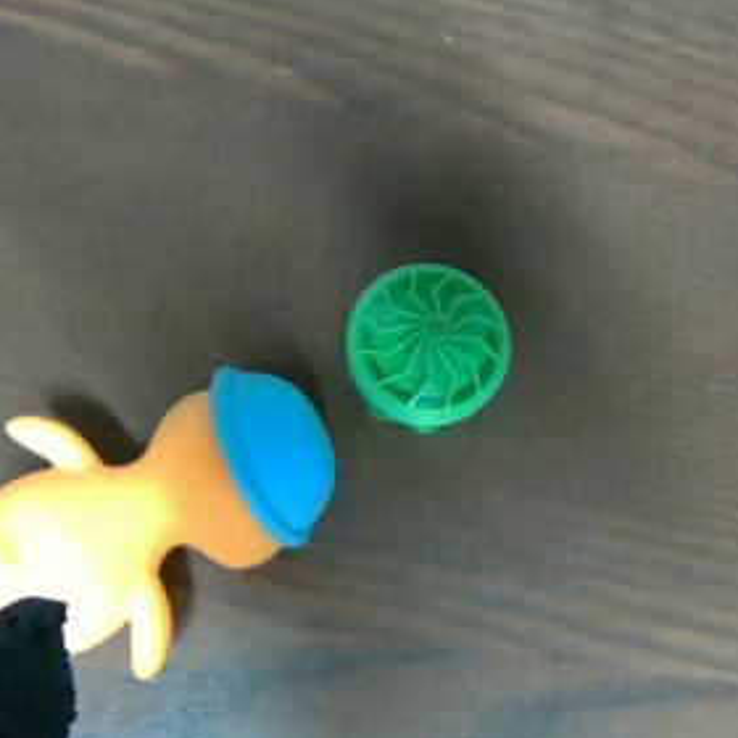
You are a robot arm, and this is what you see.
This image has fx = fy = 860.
Q1. Any idea how wide the green round toy @ (x=428, y=351) is?
a) 5.6 inches b) 3.3 inches c) 2.0 inches
A1. c

Q2. which one is more distant the green round toy @ (x=428, y=351) or the yellow-orange duck toy @ (x=67, y=539)
a) the yellow-orange duck toy b) the green round toy
A2. b

Q3. From the image, estimate how long the blue cap really is.
a) 13.0 inches b) 6.9 inches c) 1.9 inches d) 3.7 inches
A3. c

